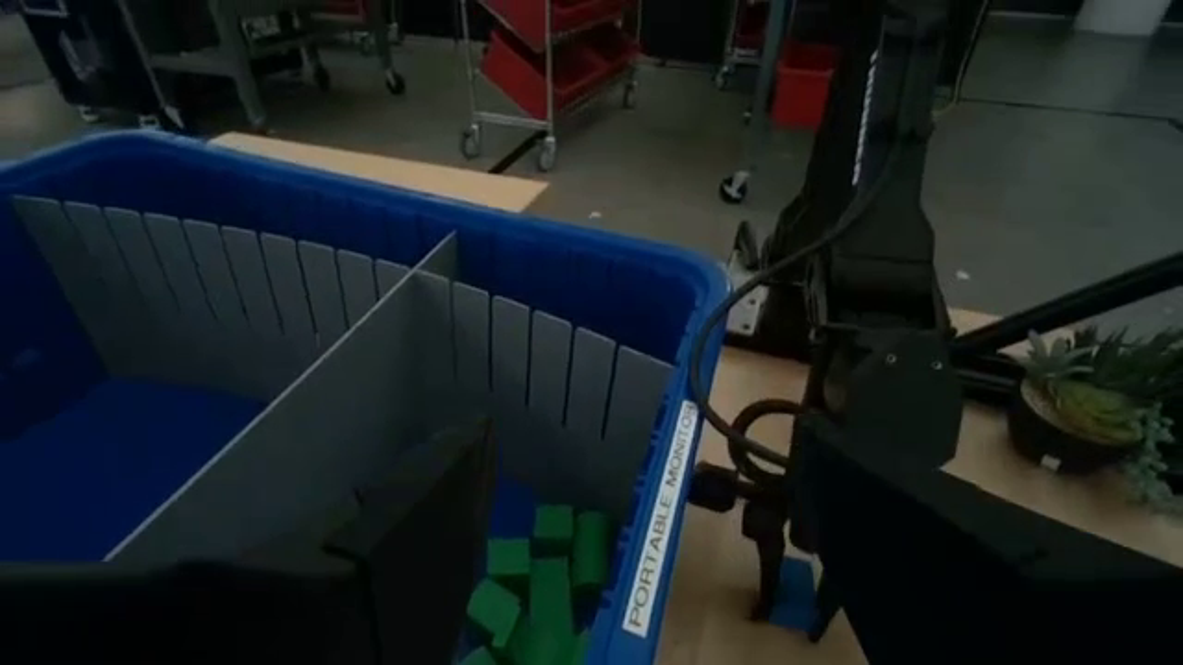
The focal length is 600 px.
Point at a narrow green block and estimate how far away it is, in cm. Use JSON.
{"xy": [594, 527], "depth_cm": 45.9}
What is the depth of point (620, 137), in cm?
325.7
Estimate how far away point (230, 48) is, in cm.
296.2
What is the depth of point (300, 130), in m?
3.21
